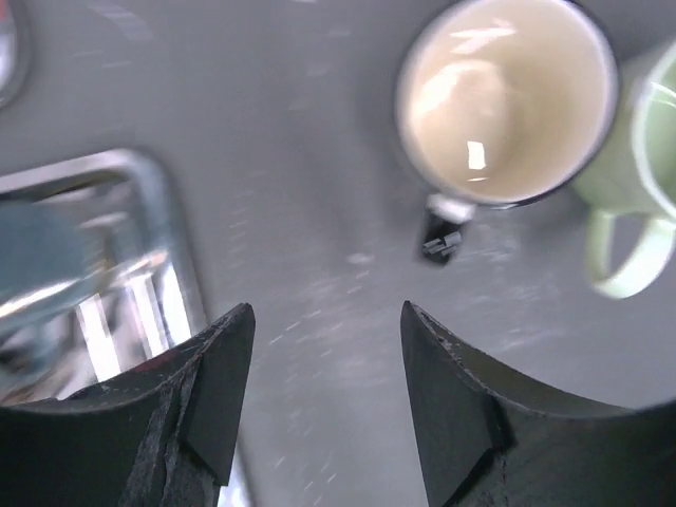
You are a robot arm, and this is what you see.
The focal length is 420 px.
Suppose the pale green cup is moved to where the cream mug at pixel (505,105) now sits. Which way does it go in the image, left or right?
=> left
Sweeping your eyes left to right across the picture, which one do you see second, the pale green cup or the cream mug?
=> the pale green cup
